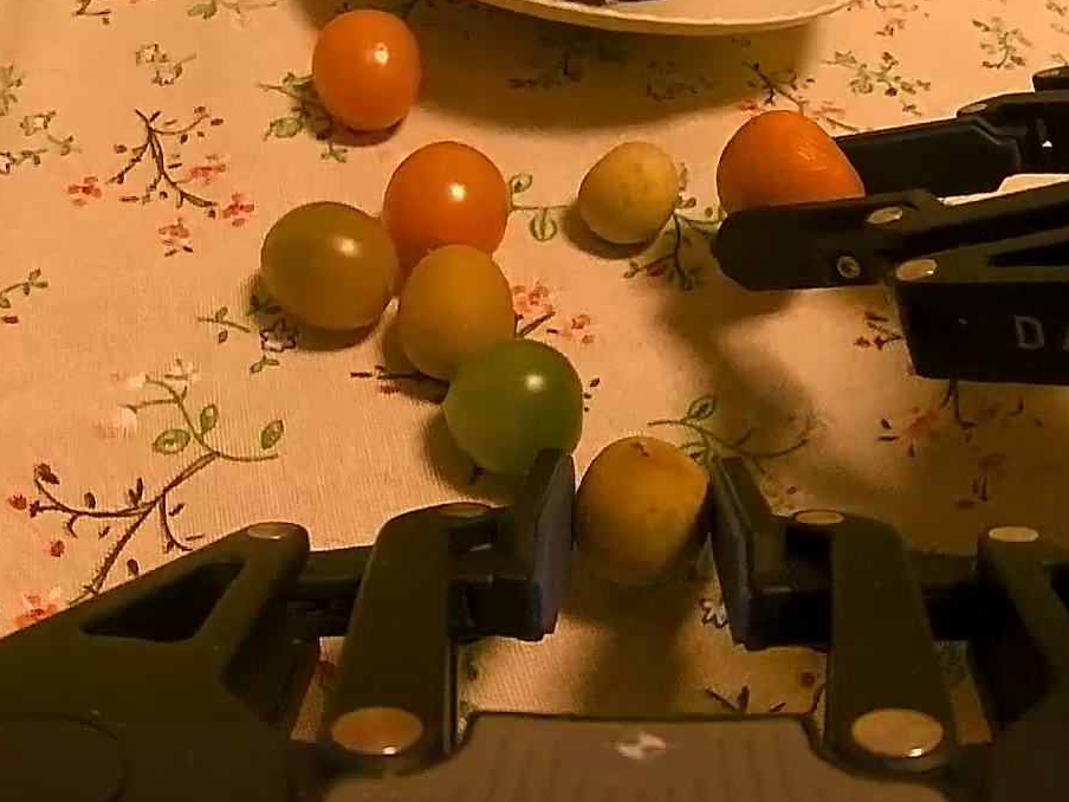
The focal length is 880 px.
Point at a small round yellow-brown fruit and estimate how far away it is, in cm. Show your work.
Location: (642, 490)
Opposite edges: (640, 437), (640, 584)
Span in pixels = 584 - 437 = 147 px
Real span ≈ 2.4 cm
Depth = focal length × real span / span in pixels = 880 × 2.4 / 147 = 14.4 cm
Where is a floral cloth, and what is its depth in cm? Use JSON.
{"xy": [18, 122], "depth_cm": 20.9}
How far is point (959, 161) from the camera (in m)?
0.198
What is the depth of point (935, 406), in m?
0.209
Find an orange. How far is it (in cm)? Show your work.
Location: (781, 160)
Opposite edges: (718, 164), (843, 151)
Span in pixels = √((843 - 718)² + (164 - 151)²) = 126 px
Real span ≈ 2.9 cm
Depth = focal length × real span / span in pixels = 880 × 2.9 / 126 = 20.3 cm
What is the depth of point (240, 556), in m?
0.089
